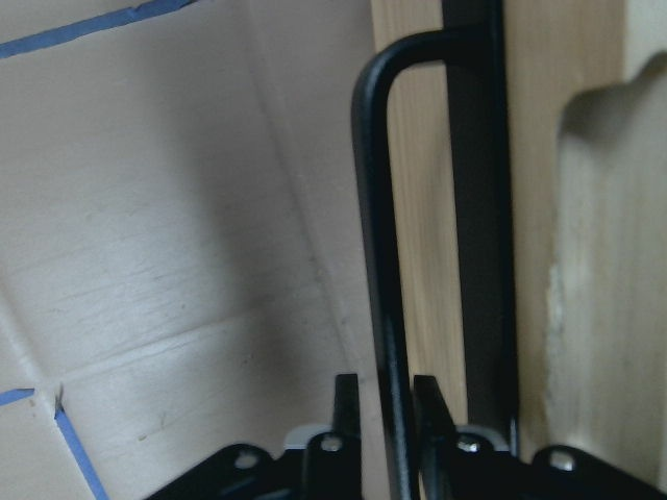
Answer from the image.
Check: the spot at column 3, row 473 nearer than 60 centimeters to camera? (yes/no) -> yes
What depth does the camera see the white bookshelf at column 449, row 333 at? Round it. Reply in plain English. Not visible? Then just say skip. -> skip
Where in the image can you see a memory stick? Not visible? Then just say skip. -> skip
